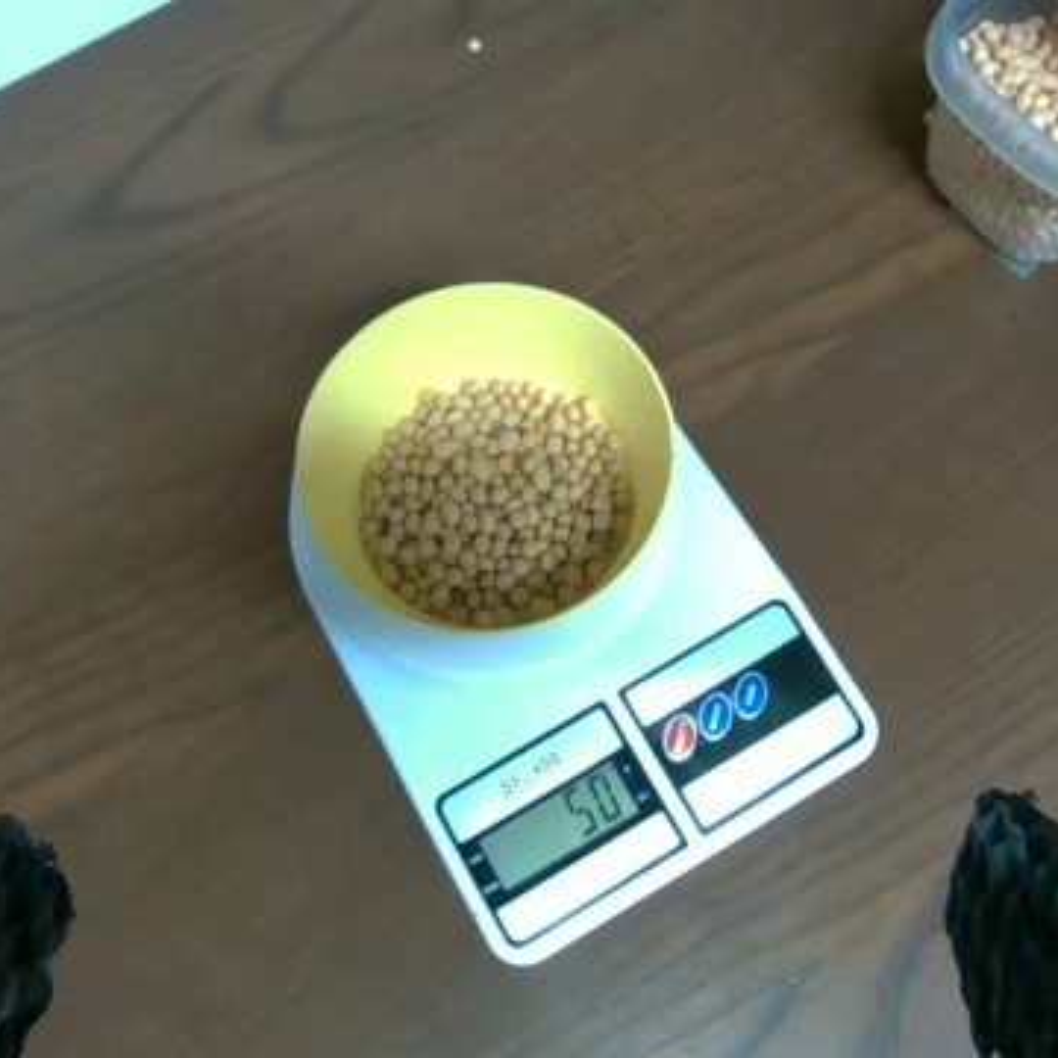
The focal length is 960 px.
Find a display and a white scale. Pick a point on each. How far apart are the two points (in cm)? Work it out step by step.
Display: pixel (589, 809), depth ≈ 32.2 cm
White scale: pixel (601, 750), depth ≈ 32.7 cm
Gap across the image ≈ 1.9 cm
Depth gap = 32.7 − 32.2 = 0.5 cm
Straight-line distance = √(gap across the image² + depth gap²) = √(1.9² + 0.5²) = 2.0 cm
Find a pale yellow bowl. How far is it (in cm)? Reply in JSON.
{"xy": [483, 333], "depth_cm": 33.4}
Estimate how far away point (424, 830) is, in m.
0.341
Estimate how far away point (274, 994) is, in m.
0.326
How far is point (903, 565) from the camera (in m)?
0.362
